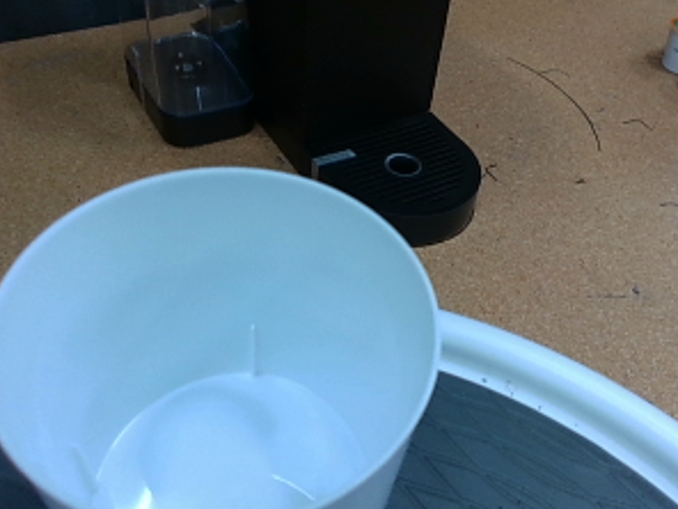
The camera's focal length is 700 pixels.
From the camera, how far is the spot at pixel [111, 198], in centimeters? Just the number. 13.1
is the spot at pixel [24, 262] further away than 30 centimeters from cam No
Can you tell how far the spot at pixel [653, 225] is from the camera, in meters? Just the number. 0.533
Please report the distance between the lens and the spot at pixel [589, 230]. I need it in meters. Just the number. 0.524
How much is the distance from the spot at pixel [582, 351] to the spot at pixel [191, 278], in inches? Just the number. 13.6
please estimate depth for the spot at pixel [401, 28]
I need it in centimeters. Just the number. 49.7
